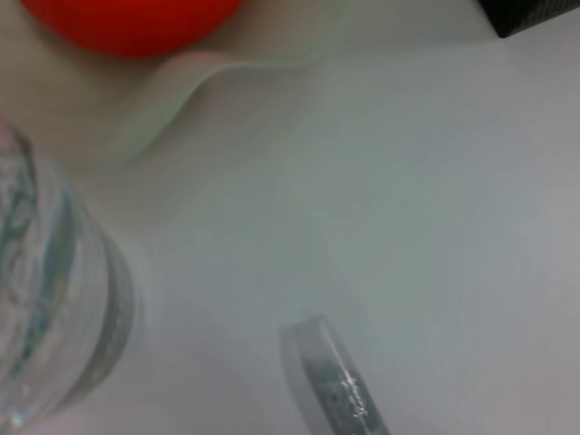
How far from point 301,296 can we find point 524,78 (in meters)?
0.123

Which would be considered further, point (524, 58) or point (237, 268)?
point (524, 58)

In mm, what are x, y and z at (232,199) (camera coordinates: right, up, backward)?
(-20, 6, -208)

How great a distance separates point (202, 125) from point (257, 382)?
90 millimetres

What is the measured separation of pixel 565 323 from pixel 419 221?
6.3 centimetres

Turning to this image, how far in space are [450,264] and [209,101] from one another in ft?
0.340

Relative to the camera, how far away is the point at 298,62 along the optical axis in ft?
0.722

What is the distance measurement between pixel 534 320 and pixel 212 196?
122 millimetres

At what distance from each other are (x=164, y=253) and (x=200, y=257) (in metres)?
0.012

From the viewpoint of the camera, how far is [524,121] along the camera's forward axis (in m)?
0.231

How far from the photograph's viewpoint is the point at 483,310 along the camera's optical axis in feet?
0.698

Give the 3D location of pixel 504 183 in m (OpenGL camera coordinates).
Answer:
(0.080, 0.013, -0.225)

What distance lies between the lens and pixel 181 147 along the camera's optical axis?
0.685 feet

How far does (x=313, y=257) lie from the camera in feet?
0.682

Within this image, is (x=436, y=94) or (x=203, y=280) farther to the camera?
(x=436, y=94)

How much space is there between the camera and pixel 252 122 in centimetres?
21.5

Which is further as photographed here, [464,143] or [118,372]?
[464,143]

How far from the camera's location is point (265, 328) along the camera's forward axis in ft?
0.658

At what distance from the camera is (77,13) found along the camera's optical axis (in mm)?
173

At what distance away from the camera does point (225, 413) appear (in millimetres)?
193

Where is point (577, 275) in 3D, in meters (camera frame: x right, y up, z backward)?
(0.105, -0.021, -0.222)
